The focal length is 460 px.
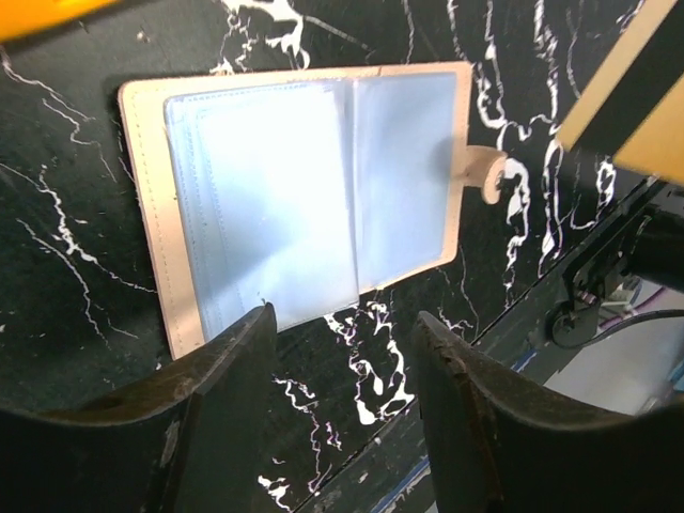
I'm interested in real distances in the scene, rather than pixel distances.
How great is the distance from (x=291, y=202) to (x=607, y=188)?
0.938 feet

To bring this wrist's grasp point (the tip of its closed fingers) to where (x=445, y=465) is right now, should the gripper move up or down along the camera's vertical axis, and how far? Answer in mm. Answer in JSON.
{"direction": "down", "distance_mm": 25}

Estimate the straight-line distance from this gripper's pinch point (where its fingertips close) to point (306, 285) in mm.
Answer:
54

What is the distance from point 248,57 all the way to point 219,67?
11 millimetres

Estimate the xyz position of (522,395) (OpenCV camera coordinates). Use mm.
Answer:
(30, 23, 77)

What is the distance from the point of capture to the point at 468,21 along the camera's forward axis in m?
0.21

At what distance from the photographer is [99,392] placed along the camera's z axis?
0.561 feet

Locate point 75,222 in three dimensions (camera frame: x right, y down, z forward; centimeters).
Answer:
(-8.5, -1.1, 14.7)

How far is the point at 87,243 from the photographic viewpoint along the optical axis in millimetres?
151

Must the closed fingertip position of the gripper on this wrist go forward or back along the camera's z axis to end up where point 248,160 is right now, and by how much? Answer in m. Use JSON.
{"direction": "forward", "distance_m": 0.018}

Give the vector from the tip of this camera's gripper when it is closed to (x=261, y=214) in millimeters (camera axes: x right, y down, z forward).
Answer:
(-30, -35, 29)

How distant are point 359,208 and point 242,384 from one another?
117mm

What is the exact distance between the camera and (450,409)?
0.09m

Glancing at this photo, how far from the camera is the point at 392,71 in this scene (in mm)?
194

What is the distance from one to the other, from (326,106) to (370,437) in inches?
7.88

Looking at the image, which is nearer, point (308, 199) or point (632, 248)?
point (308, 199)

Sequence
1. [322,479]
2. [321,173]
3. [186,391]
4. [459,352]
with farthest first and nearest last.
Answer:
[322,479] > [321,173] > [459,352] > [186,391]

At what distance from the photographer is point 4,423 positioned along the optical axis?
0.04 meters

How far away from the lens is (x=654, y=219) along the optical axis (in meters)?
0.39

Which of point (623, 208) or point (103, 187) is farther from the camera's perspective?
point (623, 208)

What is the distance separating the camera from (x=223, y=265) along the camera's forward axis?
6.94 inches

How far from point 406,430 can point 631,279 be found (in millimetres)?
278

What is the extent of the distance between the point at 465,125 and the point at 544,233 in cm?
13.3

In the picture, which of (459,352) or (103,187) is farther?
(103,187)

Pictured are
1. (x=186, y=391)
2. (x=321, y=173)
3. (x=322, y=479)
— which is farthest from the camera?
(x=322, y=479)

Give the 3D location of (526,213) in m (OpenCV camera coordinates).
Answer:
(0.120, -0.028, 0.300)

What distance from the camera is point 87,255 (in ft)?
0.50
